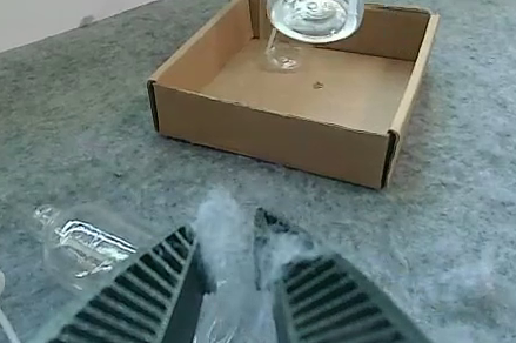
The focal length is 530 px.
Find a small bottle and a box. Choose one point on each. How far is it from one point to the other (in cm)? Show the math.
Small bottle: at (85, 237), depth ≈ 28.1 cm
Box: at (296, 132), depth ≈ 29.8 cm
Gap in the image plane ≈ 12.7 cm
Depth gap = 29.8 - 28.1 = 1.7 cm
Straight-line distance = sqrt(gap in the image plane^2 + depth gap^2) = sqrt(12.7^2 + 1.7^2) = 12.8 cm
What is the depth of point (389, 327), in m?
0.094
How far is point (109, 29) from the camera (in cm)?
47.5
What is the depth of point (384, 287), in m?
0.248
